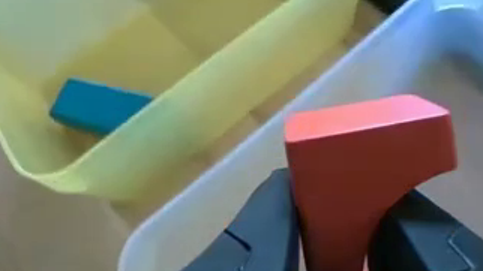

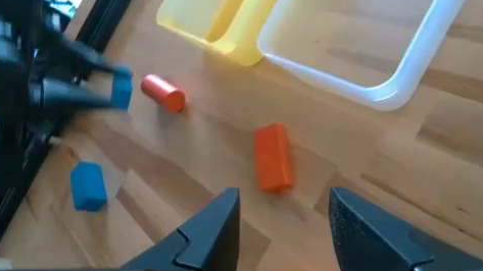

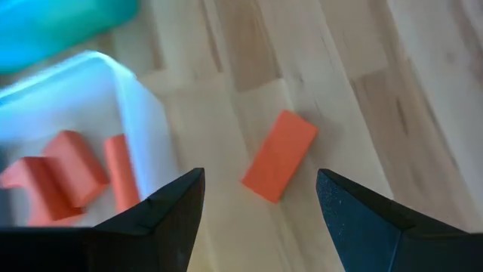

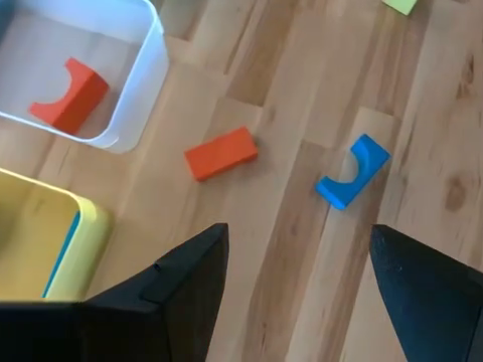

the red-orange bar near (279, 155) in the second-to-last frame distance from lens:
0.169 metres
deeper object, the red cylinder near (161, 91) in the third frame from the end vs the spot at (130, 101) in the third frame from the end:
the spot at (130, 101) in the third frame from the end
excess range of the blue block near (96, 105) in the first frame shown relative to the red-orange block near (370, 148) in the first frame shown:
0.180 metres
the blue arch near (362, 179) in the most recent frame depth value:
0.263 metres
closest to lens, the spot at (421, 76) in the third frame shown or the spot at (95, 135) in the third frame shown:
the spot at (421, 76) in the third frame shown
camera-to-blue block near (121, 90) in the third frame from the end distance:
0.324 metres
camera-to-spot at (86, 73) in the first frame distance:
0.296 metres
